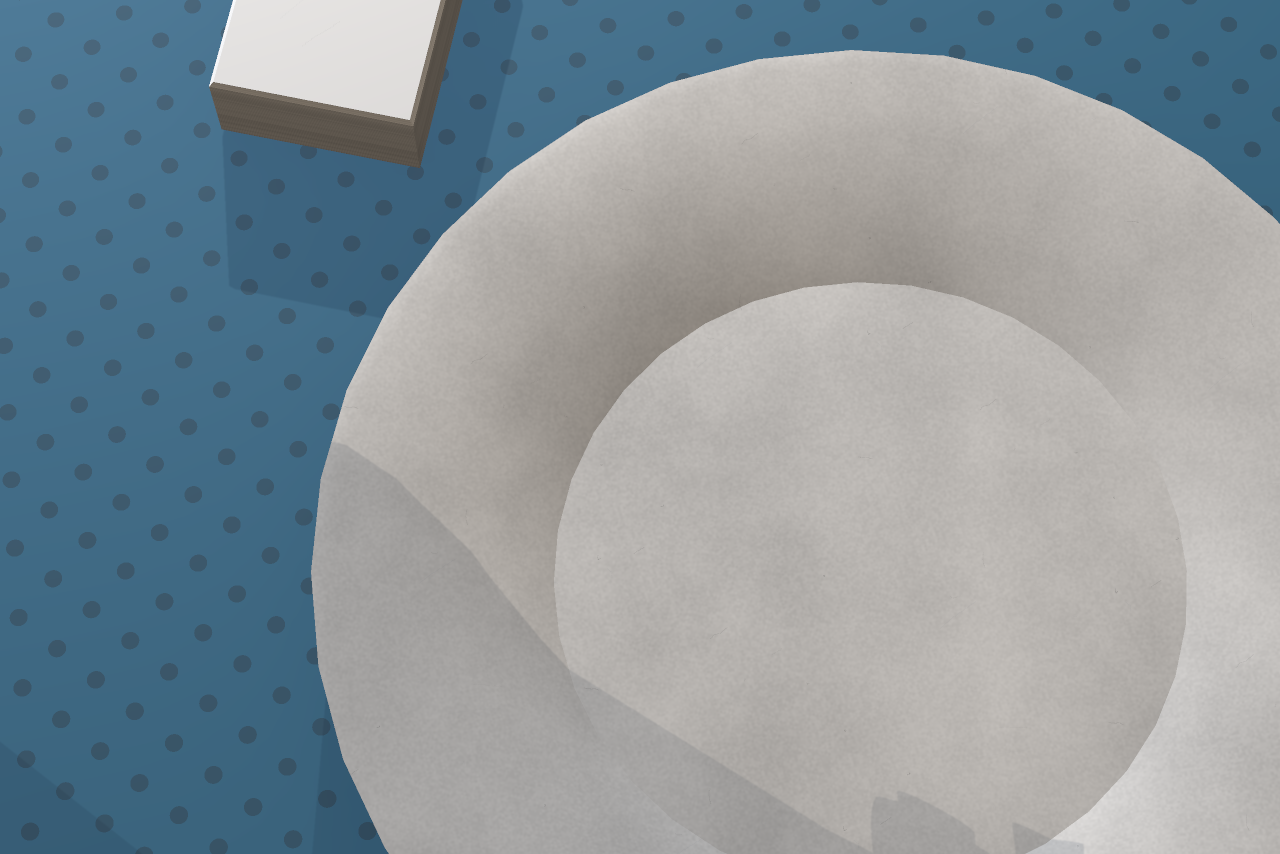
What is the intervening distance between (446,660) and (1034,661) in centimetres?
11.1

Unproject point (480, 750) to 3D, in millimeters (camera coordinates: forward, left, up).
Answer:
(617, 30, -60)

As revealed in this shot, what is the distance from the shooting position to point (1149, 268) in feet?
2.13

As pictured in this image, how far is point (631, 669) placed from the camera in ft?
2.06

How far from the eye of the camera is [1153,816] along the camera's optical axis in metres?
0.62

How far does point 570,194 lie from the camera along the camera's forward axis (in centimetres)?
65.1

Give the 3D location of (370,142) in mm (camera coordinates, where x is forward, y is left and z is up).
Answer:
(660, 54, 56)

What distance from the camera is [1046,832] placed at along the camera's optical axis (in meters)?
0.62

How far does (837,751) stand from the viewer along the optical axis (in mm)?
624

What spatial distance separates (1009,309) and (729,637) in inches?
3.41

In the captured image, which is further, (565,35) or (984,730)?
(565,35)

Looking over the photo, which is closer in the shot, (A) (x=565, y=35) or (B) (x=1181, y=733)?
(B) (x=1181, y=733)

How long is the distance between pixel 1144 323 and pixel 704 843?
133mm

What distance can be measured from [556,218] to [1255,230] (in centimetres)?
13.6

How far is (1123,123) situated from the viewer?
2.148 ft

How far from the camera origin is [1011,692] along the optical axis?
62.8 centimetres

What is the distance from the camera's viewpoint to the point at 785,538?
25.12 inches

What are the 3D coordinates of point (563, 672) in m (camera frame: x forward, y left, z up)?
(0.629, 0.014, -0.046)

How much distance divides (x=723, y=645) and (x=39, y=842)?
13.4 cm

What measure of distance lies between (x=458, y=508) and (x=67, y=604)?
0.08m
